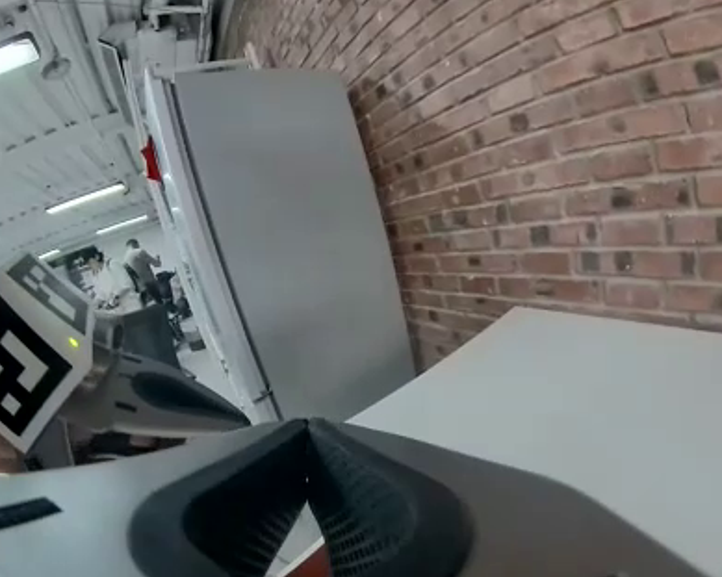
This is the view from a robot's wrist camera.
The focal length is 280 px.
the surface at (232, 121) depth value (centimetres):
57
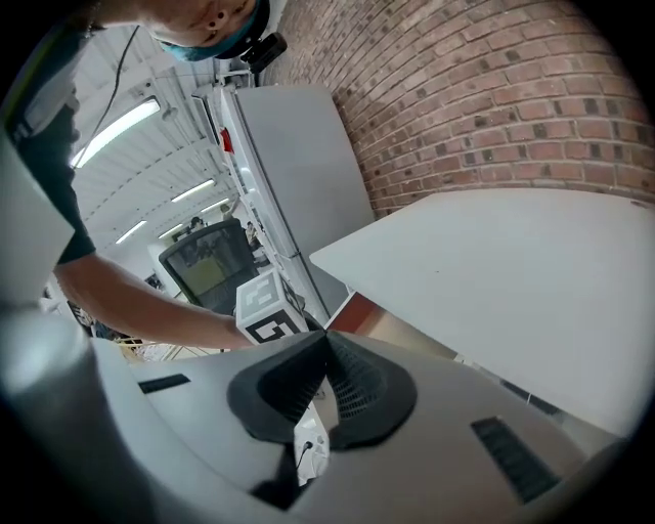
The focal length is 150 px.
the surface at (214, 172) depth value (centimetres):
357
